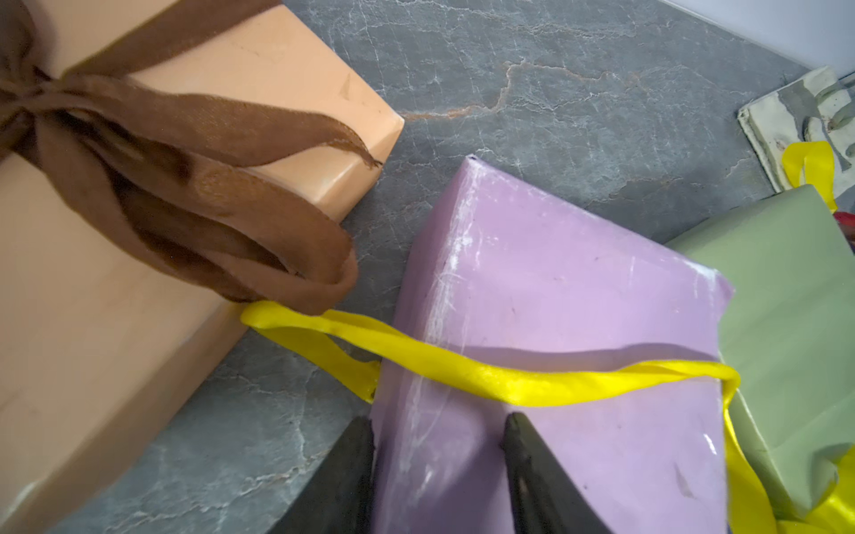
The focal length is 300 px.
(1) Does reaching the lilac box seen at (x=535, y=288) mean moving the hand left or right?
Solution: Right, I think.
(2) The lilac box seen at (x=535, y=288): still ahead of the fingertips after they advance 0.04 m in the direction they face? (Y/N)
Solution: N
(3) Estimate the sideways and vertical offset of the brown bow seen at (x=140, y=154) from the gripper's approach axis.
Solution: Aligning the claw with the brown bow seen at (x=140, y=154) in the gripper's own frame takes 8.3 cm left and 7.5 cm up.
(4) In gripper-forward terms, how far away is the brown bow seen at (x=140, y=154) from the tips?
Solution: Close to 2.7 cm.
